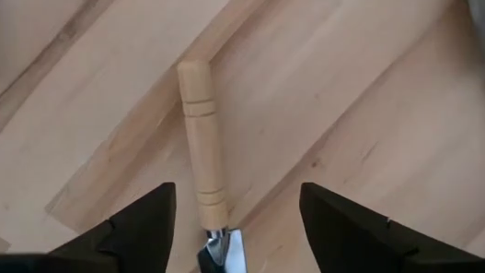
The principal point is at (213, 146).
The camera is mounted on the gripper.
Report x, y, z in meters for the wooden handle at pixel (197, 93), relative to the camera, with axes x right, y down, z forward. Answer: (-0.008, -0.027, 0.151)
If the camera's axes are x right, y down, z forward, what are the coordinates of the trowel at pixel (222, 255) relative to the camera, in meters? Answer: (0.005, 0.065, 0.178)
